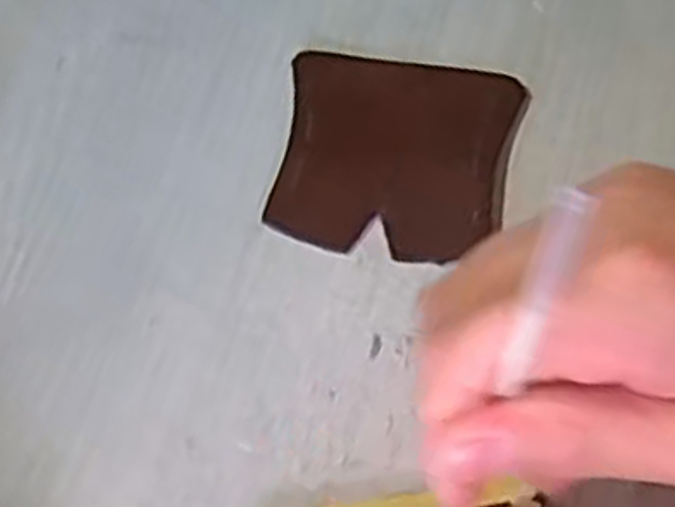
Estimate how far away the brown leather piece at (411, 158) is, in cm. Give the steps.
Edges: (285, 148), (505, 180)
Actual size ≈ 7.2 cm
Size in pixels = √((505 − 285)² + (180 − 148)²) = 222 px
Focal length ≈ 1080 px
Distance = focal length × actual size ÷ size in pixels = 1080 × 7.2 ÷ 222 = 35.0 cm
